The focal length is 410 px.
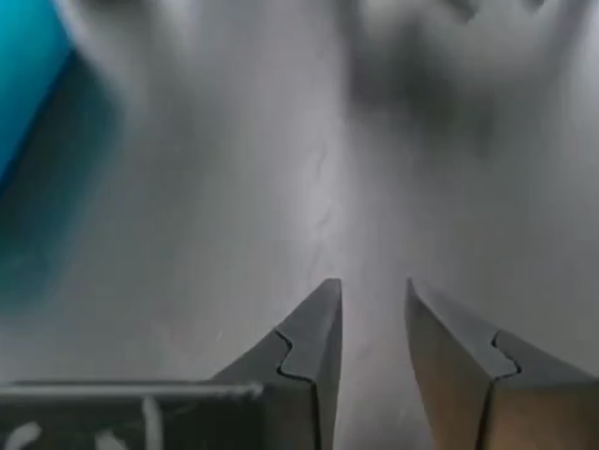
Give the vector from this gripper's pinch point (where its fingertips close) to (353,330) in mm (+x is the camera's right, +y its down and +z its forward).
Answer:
(6, 31, 88)

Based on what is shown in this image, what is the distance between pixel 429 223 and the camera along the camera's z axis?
0.739 feet

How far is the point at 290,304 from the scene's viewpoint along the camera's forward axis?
0.683ft

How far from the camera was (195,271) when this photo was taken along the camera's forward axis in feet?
0.745

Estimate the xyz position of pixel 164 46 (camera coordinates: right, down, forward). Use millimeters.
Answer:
(-116, -154, 362)

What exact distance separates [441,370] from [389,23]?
0.328 meters

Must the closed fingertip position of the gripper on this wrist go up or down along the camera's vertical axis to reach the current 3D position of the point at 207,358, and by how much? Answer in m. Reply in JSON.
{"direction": "down", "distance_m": 0.044}

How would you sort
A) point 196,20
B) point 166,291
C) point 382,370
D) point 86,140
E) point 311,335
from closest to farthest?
point 311,335 < point 382,370 < point 166,291 < point 86,140 < point 196,20

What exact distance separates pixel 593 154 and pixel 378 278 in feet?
0.534

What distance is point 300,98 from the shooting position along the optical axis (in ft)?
0.981

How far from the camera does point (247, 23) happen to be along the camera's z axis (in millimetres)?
366

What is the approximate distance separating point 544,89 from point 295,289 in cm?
23.3

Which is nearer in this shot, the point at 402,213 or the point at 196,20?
the point at 402,213

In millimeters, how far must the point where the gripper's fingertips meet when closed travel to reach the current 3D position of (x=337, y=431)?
93

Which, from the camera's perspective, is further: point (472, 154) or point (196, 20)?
point (196, 20)

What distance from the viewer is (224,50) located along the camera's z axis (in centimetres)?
34.9

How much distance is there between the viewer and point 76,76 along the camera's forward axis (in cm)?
35.1

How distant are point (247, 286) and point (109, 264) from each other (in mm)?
83

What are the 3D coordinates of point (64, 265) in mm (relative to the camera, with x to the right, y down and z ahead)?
(-133, 23, 241)

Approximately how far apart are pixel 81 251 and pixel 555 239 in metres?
0.268

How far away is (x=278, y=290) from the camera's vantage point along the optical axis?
0.700 feet

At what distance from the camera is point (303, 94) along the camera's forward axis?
30.1 cm

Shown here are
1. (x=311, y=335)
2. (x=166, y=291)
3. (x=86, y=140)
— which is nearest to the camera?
(x=311, y=335)

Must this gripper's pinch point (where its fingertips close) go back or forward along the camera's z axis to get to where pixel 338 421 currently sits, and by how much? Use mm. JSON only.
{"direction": "forward", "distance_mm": 65}

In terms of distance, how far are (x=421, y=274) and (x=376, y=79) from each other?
162 millimetres

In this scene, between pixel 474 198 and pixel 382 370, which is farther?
pixel 474 198

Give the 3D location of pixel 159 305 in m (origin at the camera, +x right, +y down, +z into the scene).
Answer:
(-0.073, 0.042, 0.218)
